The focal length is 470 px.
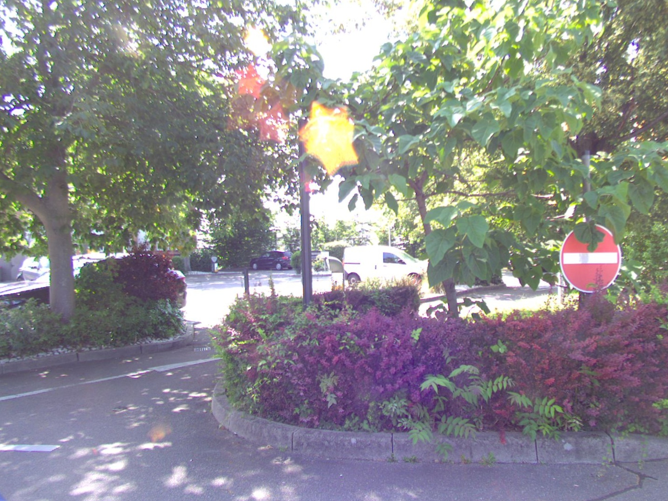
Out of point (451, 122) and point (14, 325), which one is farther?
point (14, 325)

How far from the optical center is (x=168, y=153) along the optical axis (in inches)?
292

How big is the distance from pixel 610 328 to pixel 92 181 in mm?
9341

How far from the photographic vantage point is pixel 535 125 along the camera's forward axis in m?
3.30

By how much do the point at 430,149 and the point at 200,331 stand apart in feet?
28.8

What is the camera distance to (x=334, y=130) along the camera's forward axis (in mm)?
3825

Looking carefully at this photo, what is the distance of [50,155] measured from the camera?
27.3 ft

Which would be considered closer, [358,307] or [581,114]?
[581,114]

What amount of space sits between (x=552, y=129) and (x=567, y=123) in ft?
0.78

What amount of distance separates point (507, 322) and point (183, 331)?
678 cm

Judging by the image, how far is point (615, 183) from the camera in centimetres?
381

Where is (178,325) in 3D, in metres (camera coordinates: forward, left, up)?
(9.85, 3.24, -1.52)

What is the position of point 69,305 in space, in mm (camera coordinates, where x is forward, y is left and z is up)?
(8521, 4748, -955)

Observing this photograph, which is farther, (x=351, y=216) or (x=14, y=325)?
(x=351, y=216)

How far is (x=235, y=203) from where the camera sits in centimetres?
788

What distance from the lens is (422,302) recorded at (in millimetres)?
8008

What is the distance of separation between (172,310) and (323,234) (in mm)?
33686

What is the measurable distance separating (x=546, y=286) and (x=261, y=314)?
10.3m

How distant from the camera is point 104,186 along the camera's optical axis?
8969 mm

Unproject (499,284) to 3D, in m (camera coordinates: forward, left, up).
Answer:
(18.42, -6.55, -1.29)

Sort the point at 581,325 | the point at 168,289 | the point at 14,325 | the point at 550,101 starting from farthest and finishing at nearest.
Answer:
1. the point at 168,289
2. the point at 14,325
3. the point at 581,325
4. the point at 550,101

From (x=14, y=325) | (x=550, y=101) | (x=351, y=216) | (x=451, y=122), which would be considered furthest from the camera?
(x=351, y=216)

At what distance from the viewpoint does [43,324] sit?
7.97 m
